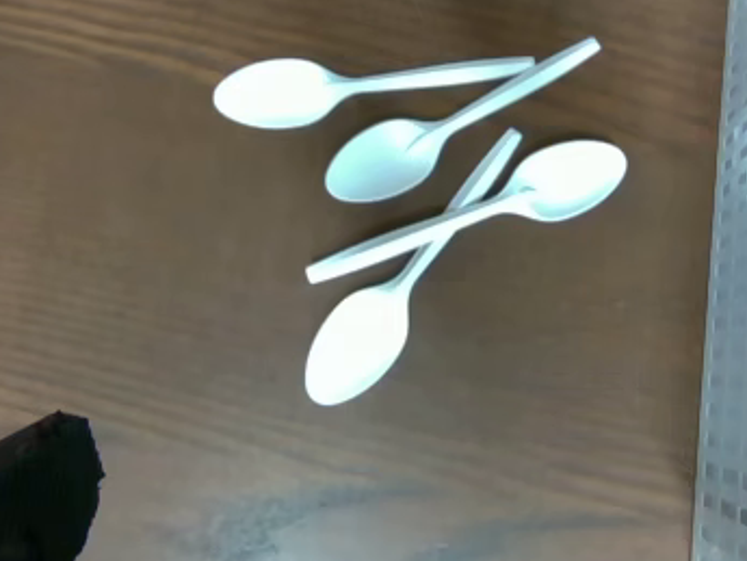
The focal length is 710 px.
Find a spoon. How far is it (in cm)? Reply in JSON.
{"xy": [386, 159], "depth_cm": 35.5}
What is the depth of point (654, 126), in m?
0.376
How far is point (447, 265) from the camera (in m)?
0.354
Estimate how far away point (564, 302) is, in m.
0.352
